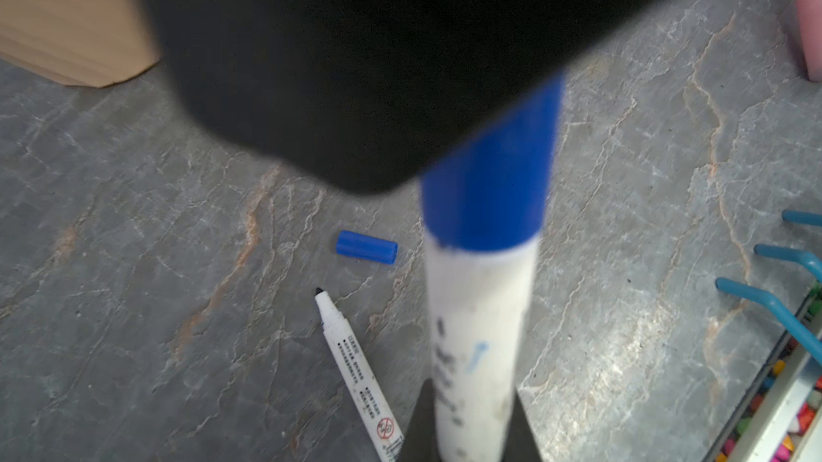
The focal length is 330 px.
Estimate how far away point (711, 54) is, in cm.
24.8
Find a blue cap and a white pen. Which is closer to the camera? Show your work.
Blue cap: pixel (355, 244), depth ~ 19.1 cm
White pen: pixel (384, 432), depth ~ 16.4 cm
Comparison: 16.4 < 19.1
Closer: white pen
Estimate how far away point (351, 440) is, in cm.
17.4
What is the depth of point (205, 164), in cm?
21.7
